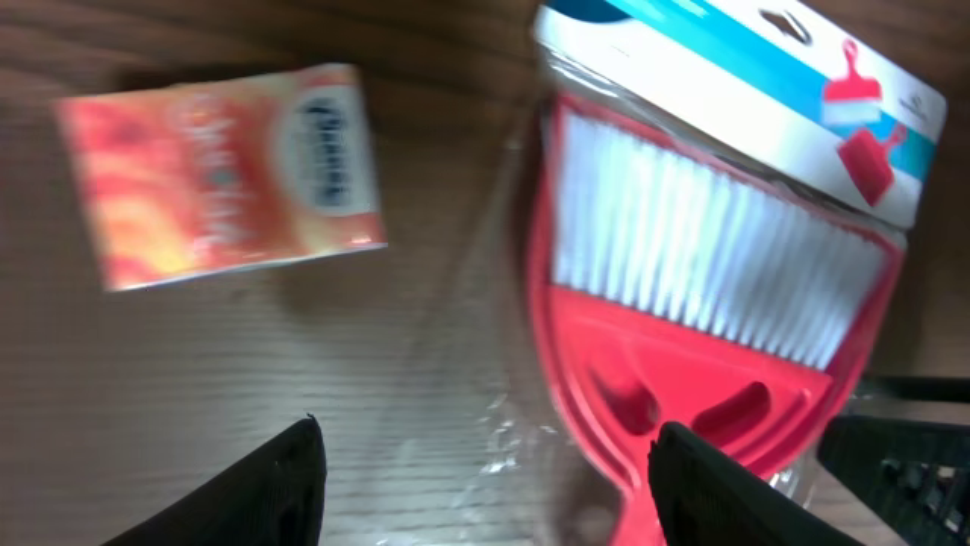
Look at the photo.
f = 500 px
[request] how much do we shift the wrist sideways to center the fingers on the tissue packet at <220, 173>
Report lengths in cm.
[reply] 7.1 cm left to line up with the tissue packet at <220, 173>.
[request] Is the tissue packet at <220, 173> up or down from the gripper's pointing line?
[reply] To aim directly at the tissue packet at <220, 173>, the end effector must shift, in its own frame, up.
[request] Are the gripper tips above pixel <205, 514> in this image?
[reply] Yes.
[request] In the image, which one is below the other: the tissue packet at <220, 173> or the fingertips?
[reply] In the image, the fingertips are below the tissue packet at <220, 173>.
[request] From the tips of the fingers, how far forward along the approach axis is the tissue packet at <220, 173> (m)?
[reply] About 0.058 m along the axis.
